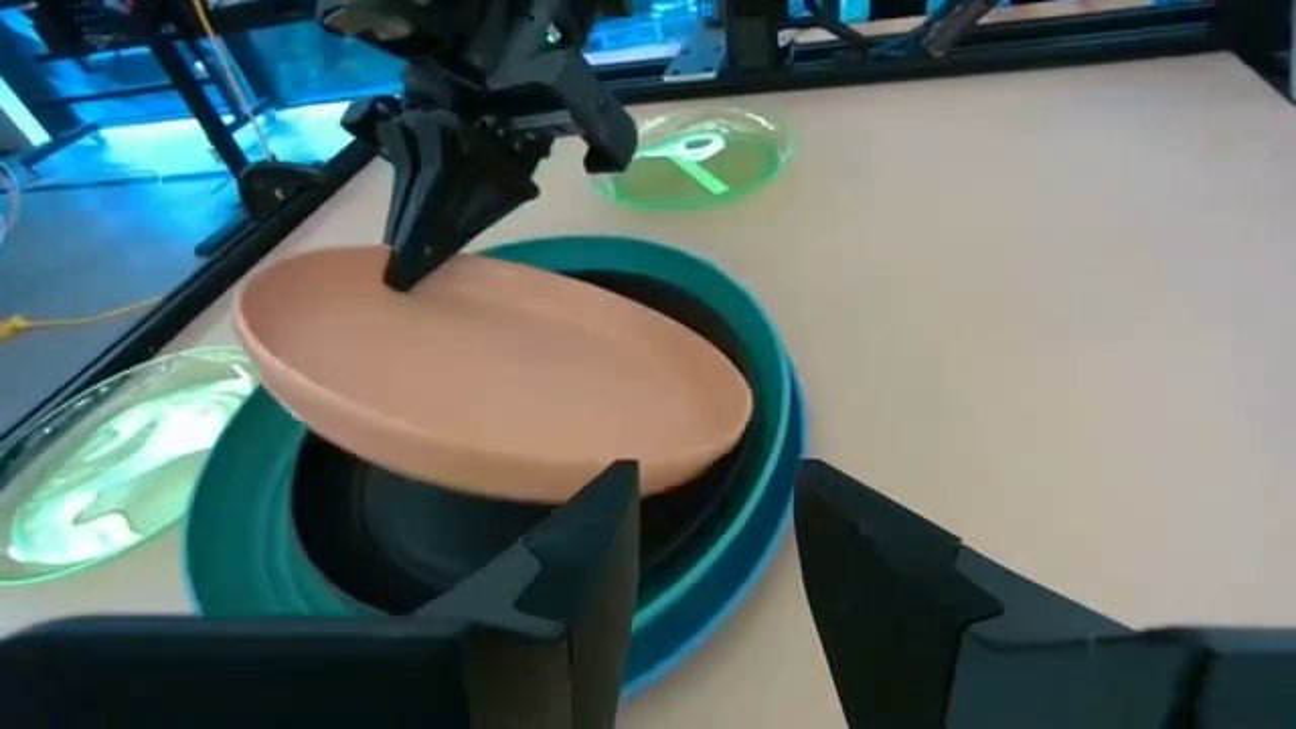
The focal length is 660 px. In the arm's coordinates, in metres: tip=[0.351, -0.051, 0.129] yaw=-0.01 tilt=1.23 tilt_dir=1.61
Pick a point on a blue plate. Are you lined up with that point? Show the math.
Blue plate: at (786, 438)
Where the gripper would land, going straight down: below the picture
Gap right in the picture ≈ 0.026 m
Gap up in the picture ≈ 0.099 m
Picture right, in the arm's axes = (cos(yaw), sin(yaw)) = (cos(-0.01), sin(-0.01)) = (1.000, -0.010)
Picture up, in the arm's axes = (-sin(yaw), cos(yaw)) = (0.010, 1.000)
Move = gap right × picture right + gap up × picture up = 0.026 × (1.000, -0.010) + 0.099 × (0.010, 1.000) = (0.027, 0.099) m
Target = tip + move = (0.351, -0.051) + (0.027, 0.099) = (0.378, 0.048) m
Distance to move = √(0.027² + 0.099²) = 0.103 m
Lined up (within 0.02 m)? 0.103 ≥ 0.02, so no
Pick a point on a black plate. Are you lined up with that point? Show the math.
Black plate: at (438, 547)
Where the gripper would land, going straight down: below the picture
Gap right in the picture ≈ -0.108 m
Gap up in the picture ≈ 0.076 m
Picture right, in the arm's axes = (cos(yaw), sin(yaw)) = (cos(-0.01), sin(-0.01)) = (1.000, -0.010)
Picture up, in the arm's axes = (-sin(yaw), cos(yaw)) = (0.010, 1.000)
Move = gap right × picture right + gap up × picture up = -0.108 × (1.000, -0.010) + 0.076 × (0.010, 1.000) = (-0.107, 0.077) m
Target = tip + move = (0.351, -0.051) + (-0.107, 0.077) = (0.244, 0.026) m
Distance to move = √((-0.107)² + 0.077²) = 0.132 m
Lined up (within 0.02 m)? 0.132 ≥ 0.02, so no
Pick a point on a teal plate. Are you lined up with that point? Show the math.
Teal plate: at (231, 515)
Where the gripper would land, going straight down: below the picture
Gap right in the picture ≈ -0.202 m
Gap up in the picture ≈ 0.098 m
Picture right, in the arm's axes = (cos(yaw), sin(yaw)) = (cos(-0.01), sin(-0.01)) = (1.000, -0.010)
Picture up, in the arm's axes = (-sin(yaw), cos(yaw)) = (0.010, 1.000)
Move = gap right × picture right + gap up × picture up = -0.202 × (1.000, -0.010) + 0.098 × (0.010, 1.000) = (-0.201, 0.100) m
Target = tip + move = (0.351, -0.051) + (-0.201, 0.100) = (0.150, 0.049) m
Distance to move = √((-0.201)² + 0.100²) = 0.225 m
Lined up (within 0.02 m)? 0.225 ≥ 0.02, so no
